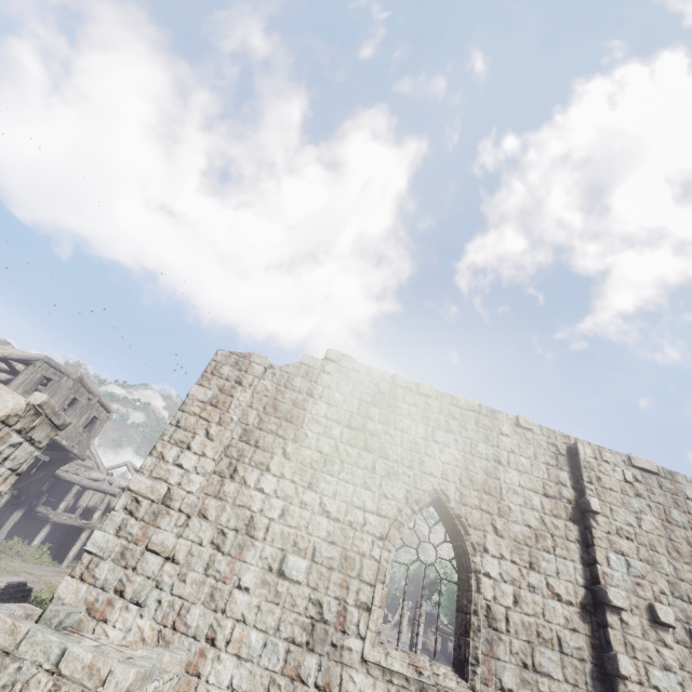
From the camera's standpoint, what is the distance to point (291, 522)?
23.3 feet

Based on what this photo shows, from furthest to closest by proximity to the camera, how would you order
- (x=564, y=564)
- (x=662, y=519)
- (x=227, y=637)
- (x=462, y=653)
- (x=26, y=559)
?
(x=26, y=559) > (x=662, y=519) > (x=564, y=564) > (x=462, y=653) > (x=227, y=637)

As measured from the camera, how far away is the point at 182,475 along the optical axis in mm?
6992

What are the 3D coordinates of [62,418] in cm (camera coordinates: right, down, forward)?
(-737, 190, 898)

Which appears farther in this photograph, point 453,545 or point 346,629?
point 453,545

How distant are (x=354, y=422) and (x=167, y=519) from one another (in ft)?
14.4

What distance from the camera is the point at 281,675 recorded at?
5.77 metres

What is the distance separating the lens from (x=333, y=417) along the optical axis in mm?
8633

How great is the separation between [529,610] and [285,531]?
509cm

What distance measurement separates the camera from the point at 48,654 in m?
3.69

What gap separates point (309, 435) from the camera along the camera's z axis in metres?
8.27

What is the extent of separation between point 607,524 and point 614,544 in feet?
1.28

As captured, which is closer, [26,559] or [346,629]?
[346,629]

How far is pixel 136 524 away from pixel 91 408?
18070 mm

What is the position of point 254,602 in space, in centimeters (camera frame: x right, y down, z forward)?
(-165, 464, 626)

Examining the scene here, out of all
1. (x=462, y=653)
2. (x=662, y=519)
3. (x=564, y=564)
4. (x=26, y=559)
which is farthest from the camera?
(x=26, y=559)

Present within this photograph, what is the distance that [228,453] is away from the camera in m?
7.68

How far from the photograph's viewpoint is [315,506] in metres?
7.38

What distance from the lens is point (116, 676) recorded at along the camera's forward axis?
363 cm

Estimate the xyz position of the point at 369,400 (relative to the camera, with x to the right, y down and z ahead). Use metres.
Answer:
(0.61, 1.44, 9.14)

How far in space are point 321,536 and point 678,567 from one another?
814cm

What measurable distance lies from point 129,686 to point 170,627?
260 cm
